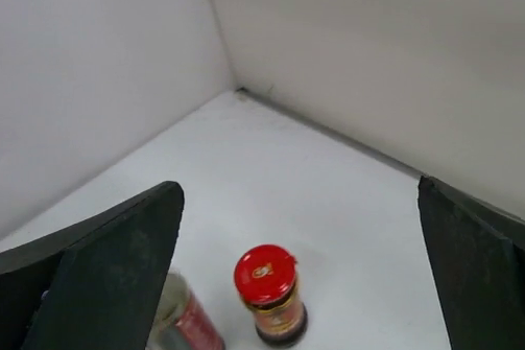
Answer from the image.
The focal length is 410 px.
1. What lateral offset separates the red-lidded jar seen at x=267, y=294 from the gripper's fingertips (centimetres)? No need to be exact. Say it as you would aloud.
left: four centimetres
